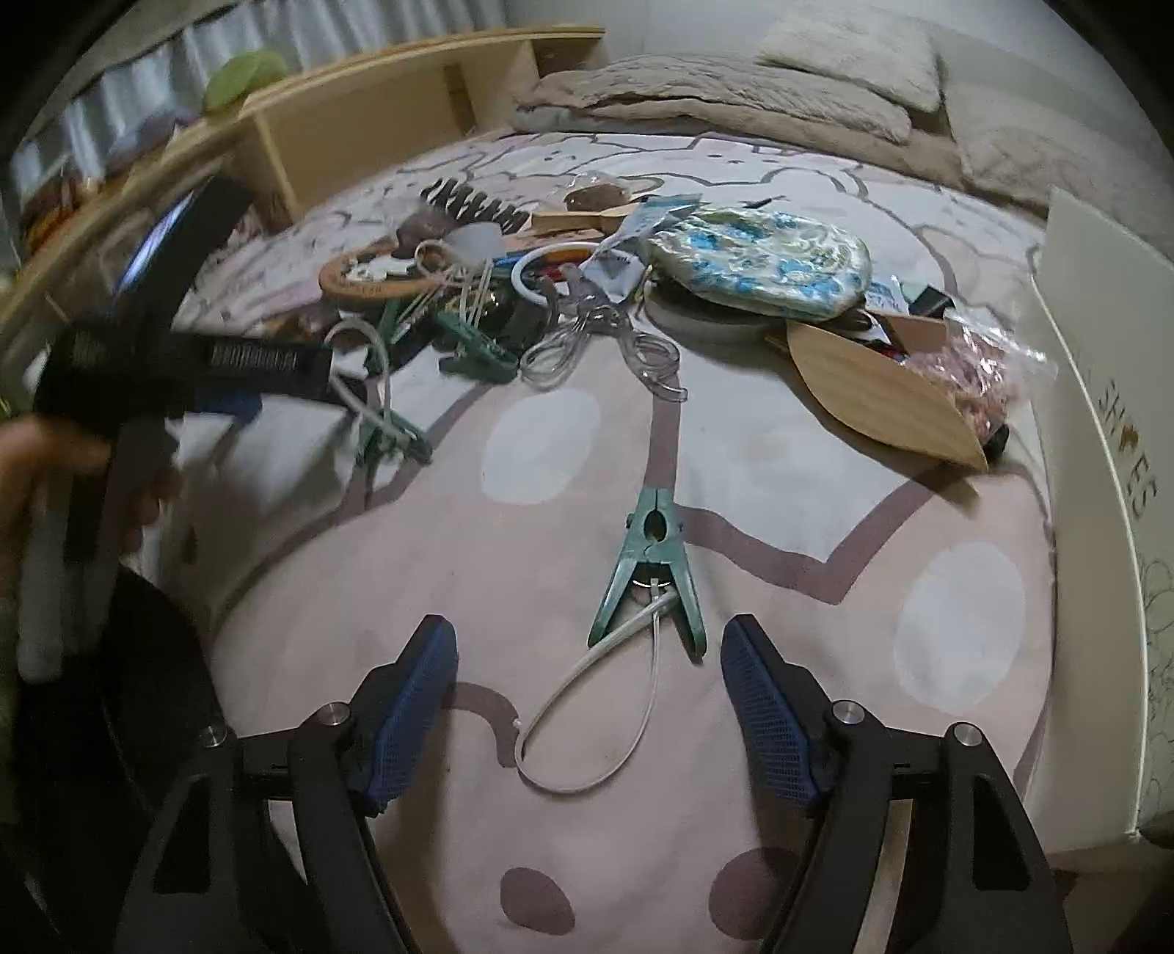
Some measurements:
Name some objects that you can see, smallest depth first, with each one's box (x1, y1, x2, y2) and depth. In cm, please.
white zip tie: [514, 579, 679, 795], 12.4 cm
green plastic clip: [588, 487, 707, 661], 13.3 cm
blue floral pouch: [647, 208, 872, 322], 17.4 cm
green plastic clip: [357, 409, 433, 466], 19.3 cm
green plastic clip: [435, 306, 518, 384], 20.7 cm
green plastic clip: [365, 299, 406, 375], 24.0 cm

